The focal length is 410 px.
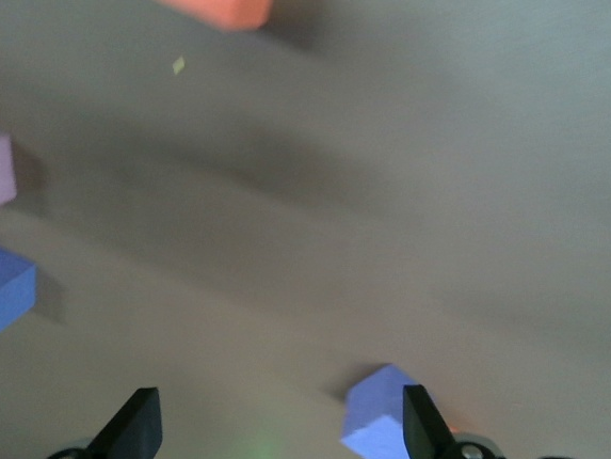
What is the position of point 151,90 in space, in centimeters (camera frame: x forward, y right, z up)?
(30.9, -11.4, 10.3)

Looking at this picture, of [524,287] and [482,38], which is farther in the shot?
[524,287]

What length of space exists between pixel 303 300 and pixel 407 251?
104 millimetres

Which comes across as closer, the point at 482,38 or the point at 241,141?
the point at 482,38

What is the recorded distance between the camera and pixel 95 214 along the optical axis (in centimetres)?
37.4

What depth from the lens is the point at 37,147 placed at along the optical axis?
35.5 cm

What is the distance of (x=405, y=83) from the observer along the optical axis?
27.0 centimetres

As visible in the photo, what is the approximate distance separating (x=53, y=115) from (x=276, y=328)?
0.262m

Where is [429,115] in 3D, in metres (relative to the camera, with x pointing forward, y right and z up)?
(0.276, 0.082, 0.076)

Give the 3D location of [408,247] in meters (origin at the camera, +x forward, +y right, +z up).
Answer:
(0.322, 0.081, -0.014)

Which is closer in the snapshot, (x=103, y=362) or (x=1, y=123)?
(x=1, y=123)

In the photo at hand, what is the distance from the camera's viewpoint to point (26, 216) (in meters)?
0.393

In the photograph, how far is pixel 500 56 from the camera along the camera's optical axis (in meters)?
0.251

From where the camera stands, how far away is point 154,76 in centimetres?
30.5

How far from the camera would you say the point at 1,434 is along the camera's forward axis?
0.598m

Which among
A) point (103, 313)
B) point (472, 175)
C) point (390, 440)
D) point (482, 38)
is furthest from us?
point (103, 313)

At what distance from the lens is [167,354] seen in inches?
17.26

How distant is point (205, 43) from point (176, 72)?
0.102 ft

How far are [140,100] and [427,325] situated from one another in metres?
0.294

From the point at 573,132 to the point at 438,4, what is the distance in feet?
0.385

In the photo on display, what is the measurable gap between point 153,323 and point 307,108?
0.900 feet

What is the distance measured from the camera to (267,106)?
0.973 ft

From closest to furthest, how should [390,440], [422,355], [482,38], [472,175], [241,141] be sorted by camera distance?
1. [482,38]
2. [472,175]
3. [241,141]
4. [390,440]
5. [422,355]
